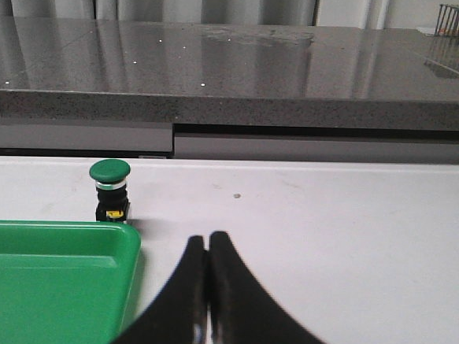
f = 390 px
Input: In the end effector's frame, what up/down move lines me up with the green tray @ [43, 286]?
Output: You'd move 15 centimetres down.
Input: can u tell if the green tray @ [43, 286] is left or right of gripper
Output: Left, I think.
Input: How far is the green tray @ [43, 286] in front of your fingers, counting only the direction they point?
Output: Looks like 18 centimetres.
